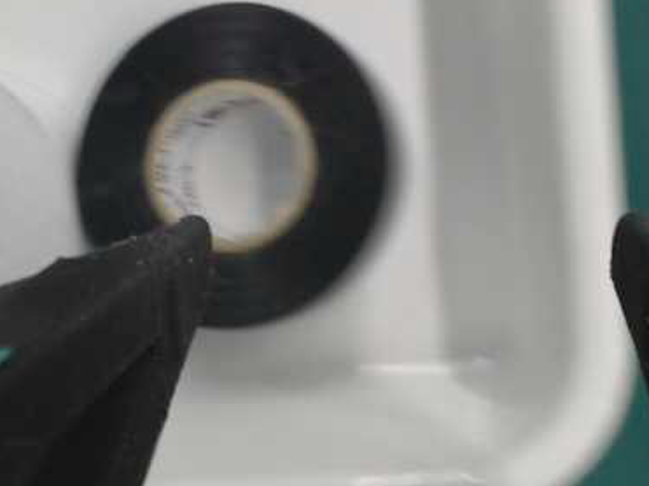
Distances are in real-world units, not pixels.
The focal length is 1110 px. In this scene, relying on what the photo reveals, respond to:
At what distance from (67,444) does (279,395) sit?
119 millimetres

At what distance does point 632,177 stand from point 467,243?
0.038 m

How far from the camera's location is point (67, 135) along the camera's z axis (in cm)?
26.1

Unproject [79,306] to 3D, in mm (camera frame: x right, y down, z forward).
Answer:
(-27, 7, 122)

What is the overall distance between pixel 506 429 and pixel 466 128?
0.068m

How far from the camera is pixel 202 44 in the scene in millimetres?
239

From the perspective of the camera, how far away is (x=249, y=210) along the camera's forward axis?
0.832ft

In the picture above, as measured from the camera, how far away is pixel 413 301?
0.247 m

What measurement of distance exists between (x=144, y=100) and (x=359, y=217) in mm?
54

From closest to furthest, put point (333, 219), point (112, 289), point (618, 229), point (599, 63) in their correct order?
point (112, 289)
point (618, 229)
point (599, 63)
point (333, 219)

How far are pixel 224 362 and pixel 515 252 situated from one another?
71 mm

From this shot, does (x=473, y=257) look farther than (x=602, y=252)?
Yes

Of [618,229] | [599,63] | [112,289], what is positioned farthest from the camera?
[599,63]

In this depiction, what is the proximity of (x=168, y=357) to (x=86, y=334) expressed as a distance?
32mm

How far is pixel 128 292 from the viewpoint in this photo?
13.3 centimetres

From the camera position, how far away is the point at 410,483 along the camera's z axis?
8.23 inches

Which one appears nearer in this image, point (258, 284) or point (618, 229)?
point (618, 229)

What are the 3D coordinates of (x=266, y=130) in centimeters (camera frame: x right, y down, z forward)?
(-1.3, -2.6, 25.2)

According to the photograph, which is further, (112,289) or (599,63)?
(599,63)

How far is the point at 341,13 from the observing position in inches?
9.89

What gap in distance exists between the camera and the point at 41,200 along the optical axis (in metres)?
0.251

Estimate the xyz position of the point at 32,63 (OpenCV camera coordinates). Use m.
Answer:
(-0.070, -0.043, 0.269)

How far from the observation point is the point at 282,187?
25.1cm
